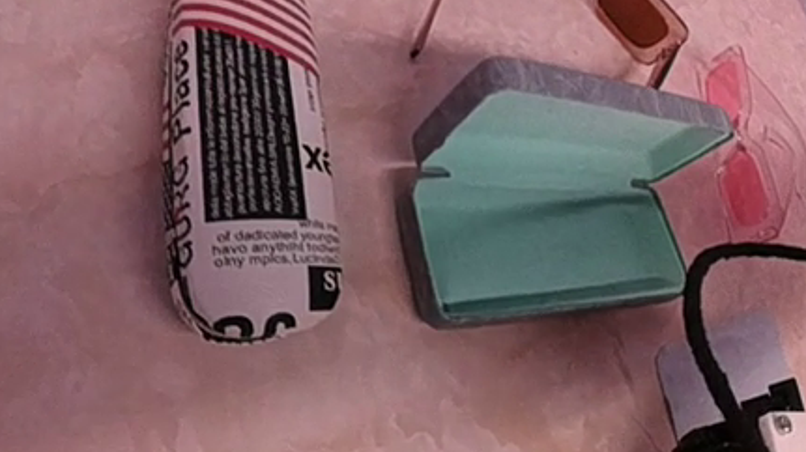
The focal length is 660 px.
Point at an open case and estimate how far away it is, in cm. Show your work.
Position in the image: (541, 223)
Endpoints: (530, 316), (587, 74)
Apparent span = √((587 - 530)² + (316 - 74)²) = 249 px
True span ≈ 10.9 cm
Depth = focal length · true span / apparent span = 660 · 10.9 / 249 = 28.9 cm
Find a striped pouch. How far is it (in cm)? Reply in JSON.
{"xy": [242, 176], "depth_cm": 21.9}
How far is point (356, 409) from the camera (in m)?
0.26
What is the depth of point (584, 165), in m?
0.31
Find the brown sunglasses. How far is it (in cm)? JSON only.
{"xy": [633, 14], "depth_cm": 39.8}
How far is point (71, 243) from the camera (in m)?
0.22
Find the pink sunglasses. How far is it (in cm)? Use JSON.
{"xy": [752, 148], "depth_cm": 41.0}
